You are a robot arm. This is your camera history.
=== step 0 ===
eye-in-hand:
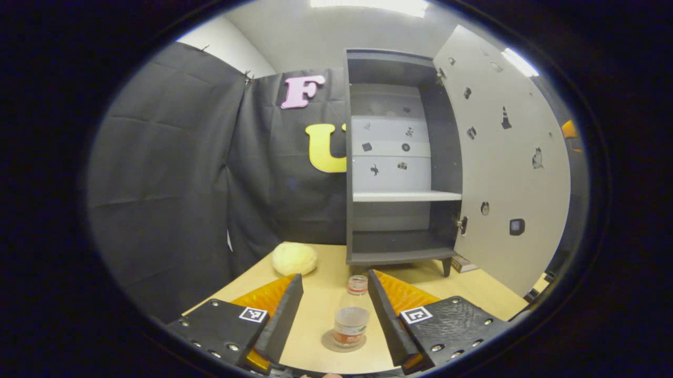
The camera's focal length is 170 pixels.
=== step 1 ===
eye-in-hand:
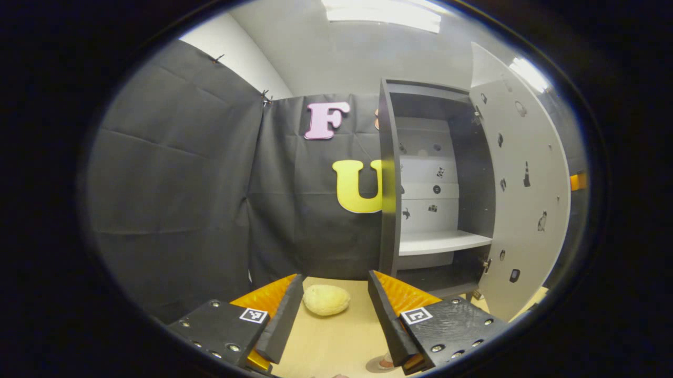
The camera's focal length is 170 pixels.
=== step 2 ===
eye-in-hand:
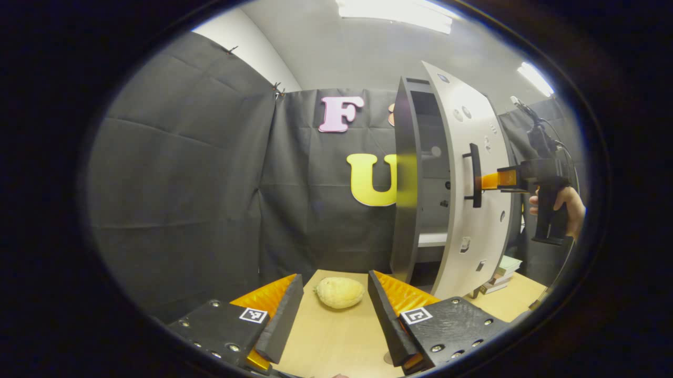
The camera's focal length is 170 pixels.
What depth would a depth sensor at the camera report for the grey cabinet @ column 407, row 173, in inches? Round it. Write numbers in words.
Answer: eighteen inches
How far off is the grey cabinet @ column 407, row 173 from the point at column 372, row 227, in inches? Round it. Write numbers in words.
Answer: sixteen inches
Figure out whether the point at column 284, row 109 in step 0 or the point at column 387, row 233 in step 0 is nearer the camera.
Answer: the point at column 387, row 233 in step 0
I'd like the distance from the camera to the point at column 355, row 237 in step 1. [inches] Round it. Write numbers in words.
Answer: thirty-one inches
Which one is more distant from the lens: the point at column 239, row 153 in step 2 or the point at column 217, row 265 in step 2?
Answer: the point at column 239, row 153 in step 2
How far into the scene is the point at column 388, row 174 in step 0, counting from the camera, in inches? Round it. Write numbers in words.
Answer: twenty-seven inches
